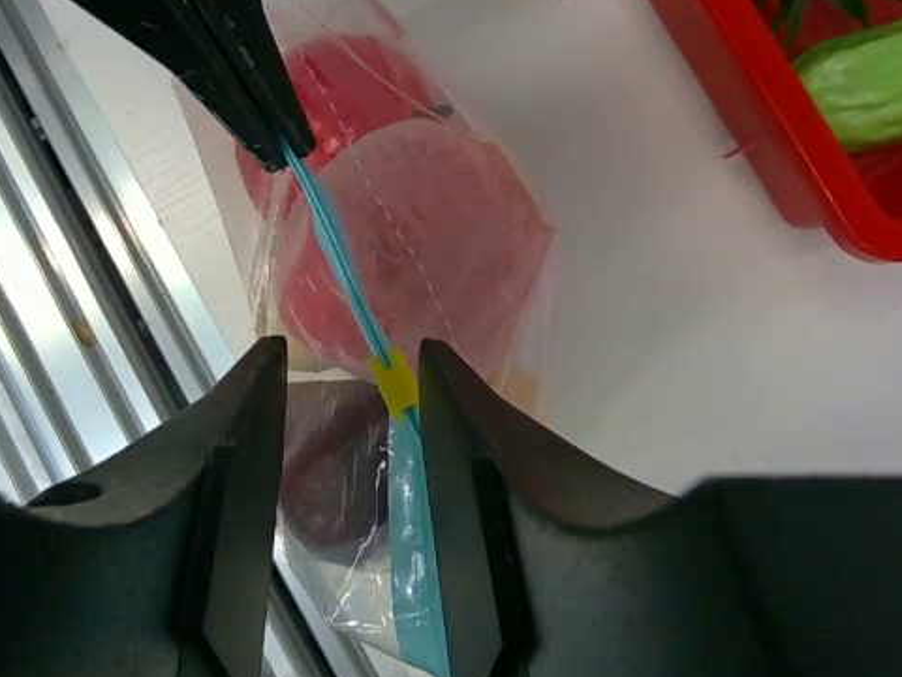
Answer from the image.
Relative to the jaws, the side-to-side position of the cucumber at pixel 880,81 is 197 millimeters right.
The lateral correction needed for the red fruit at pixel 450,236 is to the right.
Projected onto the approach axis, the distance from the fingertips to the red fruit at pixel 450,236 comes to 40 millimeters.
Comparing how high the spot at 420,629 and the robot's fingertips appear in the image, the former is lower.
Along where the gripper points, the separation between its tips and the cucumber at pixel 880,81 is 143 millimeters.
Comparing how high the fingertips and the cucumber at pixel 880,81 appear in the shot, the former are lower.
